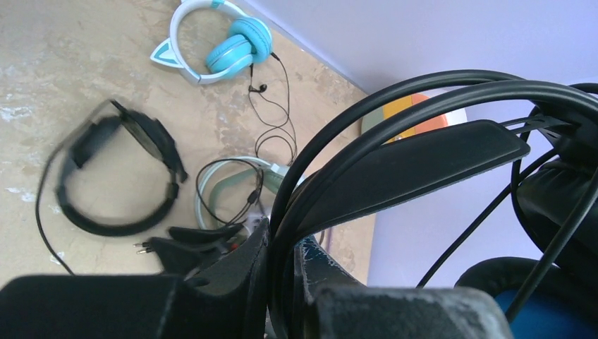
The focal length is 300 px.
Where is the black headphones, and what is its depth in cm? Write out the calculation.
Location: (146, 128)
Opposite edges: (91, 233), (151, 118)
Apparent span = √((151 − 91)² + (233 − 118)²) = 130 px
True span ≈ 19.5 cm
Distance = focal length × true span / apparent span = 300 × 19.5 / 130 = 45.0 cm
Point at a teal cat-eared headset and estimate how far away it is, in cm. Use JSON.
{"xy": [243, 51], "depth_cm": 54.5}
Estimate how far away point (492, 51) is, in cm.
68.1
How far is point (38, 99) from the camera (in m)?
0.409
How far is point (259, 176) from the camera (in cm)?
65.7
